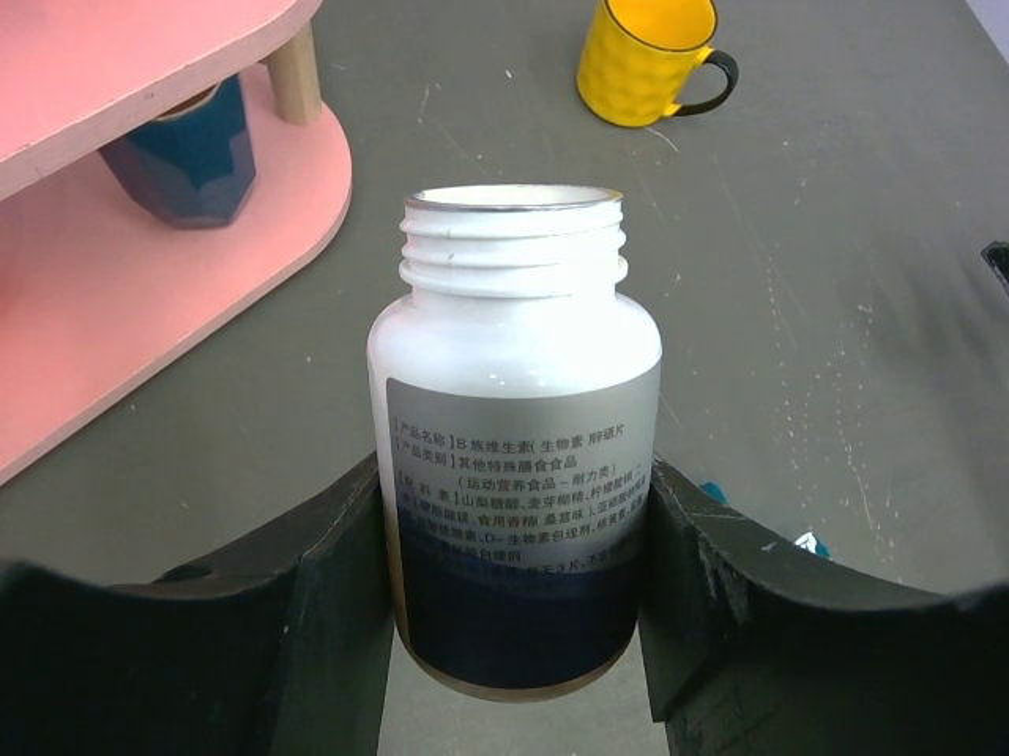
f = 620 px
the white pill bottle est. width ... 46 mm
